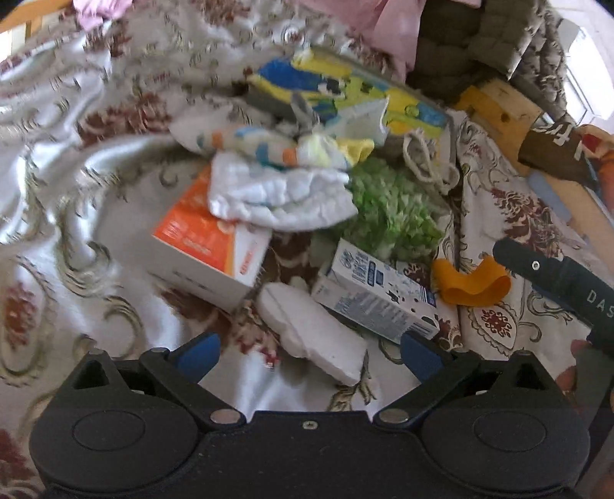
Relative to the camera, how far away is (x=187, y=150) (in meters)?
0.267

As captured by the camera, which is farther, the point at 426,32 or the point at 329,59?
the point at 426,32

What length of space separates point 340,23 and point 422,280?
0.667 metres

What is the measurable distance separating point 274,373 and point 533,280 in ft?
0.590

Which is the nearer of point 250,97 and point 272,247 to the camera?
point 272,247

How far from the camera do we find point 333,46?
49.9 centimetres

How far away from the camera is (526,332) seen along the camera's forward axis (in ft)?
0.892

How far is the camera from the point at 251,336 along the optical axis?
0.186m

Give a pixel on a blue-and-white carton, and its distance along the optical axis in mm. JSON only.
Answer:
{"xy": [377, 297], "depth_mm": 221}

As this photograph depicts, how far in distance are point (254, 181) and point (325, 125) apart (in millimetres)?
104

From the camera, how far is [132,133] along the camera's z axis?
10.99 inches

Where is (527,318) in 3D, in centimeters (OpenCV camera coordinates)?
(27.1, 6.7, 27.9)

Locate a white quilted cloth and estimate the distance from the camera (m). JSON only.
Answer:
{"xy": [281, 195], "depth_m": 0.205}

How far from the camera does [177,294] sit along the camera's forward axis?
0.195 m

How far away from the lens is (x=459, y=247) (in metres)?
0.337

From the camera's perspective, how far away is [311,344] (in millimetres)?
193

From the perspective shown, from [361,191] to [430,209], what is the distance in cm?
8.2

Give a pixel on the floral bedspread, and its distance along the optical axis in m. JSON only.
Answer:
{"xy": [76, 184], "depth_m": 0.165}

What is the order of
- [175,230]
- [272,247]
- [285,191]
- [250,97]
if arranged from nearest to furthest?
[175,230] < [285,191] < [272,247] < [250,97]

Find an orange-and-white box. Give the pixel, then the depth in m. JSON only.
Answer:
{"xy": [209, 245], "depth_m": 0.184}

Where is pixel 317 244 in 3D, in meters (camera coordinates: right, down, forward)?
(0.007, -0.020, 0.278)
